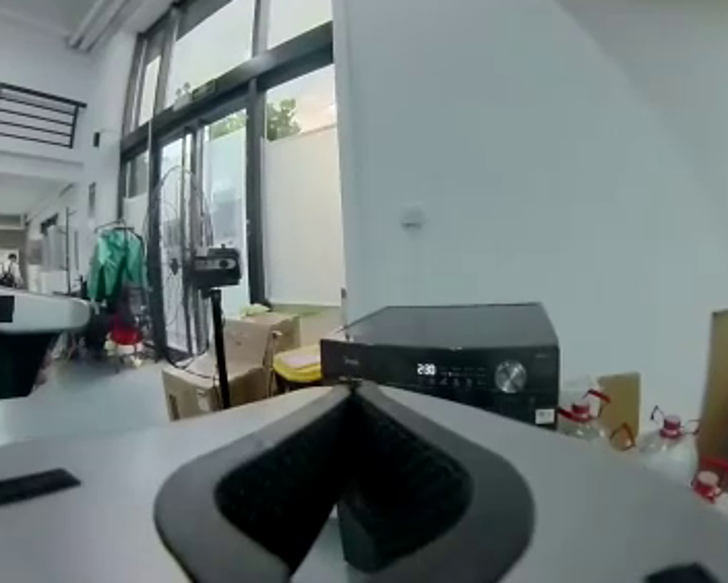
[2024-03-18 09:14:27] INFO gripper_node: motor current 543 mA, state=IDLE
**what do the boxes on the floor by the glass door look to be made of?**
cardboard

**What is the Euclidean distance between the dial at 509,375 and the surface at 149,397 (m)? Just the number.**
2.62

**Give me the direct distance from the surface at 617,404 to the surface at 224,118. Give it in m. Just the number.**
3.40

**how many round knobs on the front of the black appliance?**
just one

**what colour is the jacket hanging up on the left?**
green

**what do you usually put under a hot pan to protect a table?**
a trivet

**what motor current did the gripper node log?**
It logged a motor current of 543 mA.

